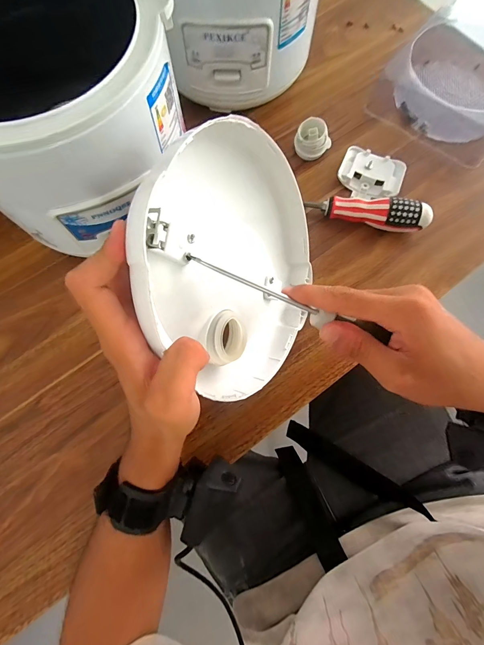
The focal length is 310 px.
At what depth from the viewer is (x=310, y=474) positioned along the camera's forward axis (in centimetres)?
45.8

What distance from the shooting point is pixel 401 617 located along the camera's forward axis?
0.253 metres

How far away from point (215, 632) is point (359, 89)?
74.5 cm

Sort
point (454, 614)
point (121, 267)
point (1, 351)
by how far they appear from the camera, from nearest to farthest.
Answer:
point (121, 267), point (454, 614), point (1, 351)

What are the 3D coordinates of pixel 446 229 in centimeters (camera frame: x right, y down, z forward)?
(25.0, -11.4, 37.5)

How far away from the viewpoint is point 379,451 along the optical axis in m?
0.447

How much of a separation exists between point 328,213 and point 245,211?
13.1 centimetres

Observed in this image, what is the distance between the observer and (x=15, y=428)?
1.020 feet

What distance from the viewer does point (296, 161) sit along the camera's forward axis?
1.330 feet

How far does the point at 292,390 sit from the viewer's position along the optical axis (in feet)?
1.046

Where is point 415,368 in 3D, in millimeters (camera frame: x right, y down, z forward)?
(110, 29, 194)

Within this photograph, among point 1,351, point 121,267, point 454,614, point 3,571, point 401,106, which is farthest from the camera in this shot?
point 401,106

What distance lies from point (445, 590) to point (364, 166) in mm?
433

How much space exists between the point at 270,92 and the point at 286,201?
20.3 centimetres

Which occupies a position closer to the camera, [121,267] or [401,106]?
[121,267]

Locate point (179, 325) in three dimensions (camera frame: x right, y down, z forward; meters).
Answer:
(-0.045, 0.002, 0.220)

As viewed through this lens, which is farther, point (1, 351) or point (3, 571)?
point (1, 351)

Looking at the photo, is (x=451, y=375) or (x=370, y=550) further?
(x=370, y=550)

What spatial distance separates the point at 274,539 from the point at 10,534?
304 millimetres

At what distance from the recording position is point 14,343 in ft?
1.139

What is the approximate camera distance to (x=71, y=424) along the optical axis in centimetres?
31.1

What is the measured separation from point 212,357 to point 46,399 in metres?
0.210

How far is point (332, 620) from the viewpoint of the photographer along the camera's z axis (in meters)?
0.274
